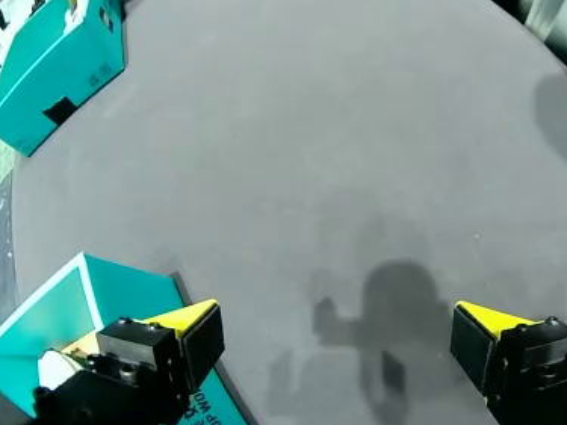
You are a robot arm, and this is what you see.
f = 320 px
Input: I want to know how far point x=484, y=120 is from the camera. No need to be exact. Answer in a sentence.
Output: Its depth is about 31 cm.
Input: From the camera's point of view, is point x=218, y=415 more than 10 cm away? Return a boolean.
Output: true
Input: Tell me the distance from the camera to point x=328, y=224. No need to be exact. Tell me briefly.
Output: 33 cm or so.
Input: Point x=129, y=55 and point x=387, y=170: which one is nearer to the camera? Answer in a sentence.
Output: The closer one is point x=387, y=170.
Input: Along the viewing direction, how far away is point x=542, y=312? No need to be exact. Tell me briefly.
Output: Around 24 cm.
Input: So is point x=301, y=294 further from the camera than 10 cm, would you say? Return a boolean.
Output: true
